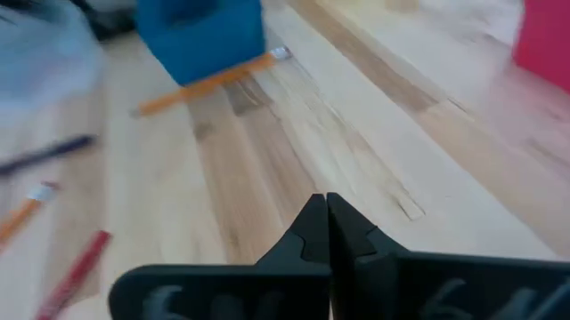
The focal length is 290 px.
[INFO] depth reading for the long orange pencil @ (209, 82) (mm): 320
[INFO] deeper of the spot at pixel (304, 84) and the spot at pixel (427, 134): spot at pixel (304, 84)
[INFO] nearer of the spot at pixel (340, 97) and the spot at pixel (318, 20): spot at pixel (340, 97)
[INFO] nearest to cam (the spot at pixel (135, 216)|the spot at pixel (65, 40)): spot at pixel (135, 216)
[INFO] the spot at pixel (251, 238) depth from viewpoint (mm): 199
